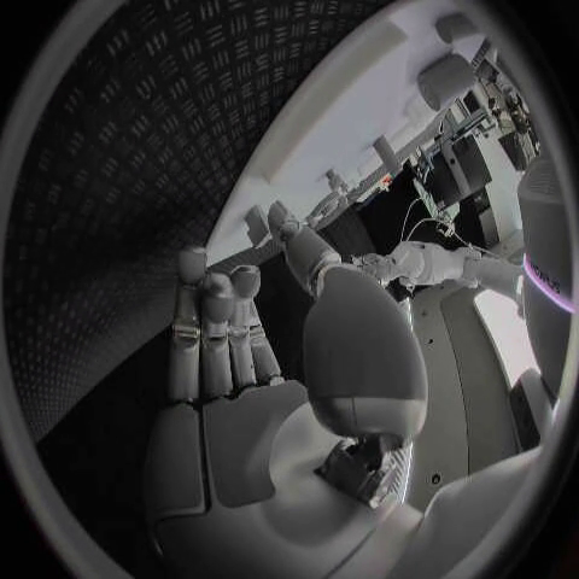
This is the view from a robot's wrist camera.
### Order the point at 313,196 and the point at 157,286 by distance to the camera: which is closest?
point at 157,286

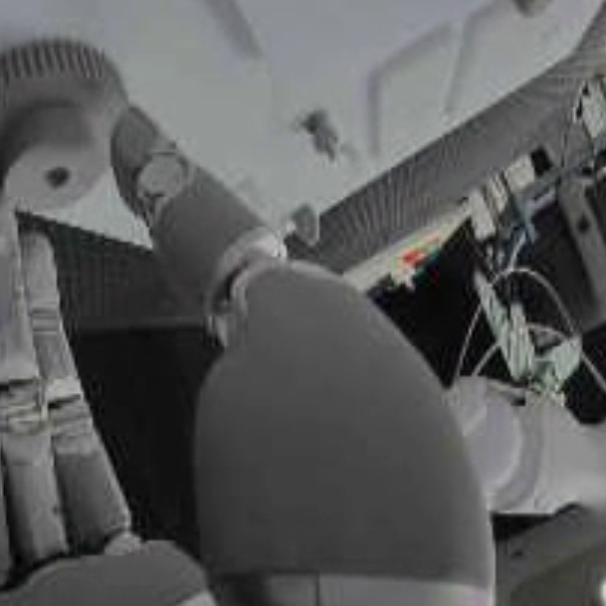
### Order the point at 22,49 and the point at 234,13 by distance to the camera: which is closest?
point at 22,49

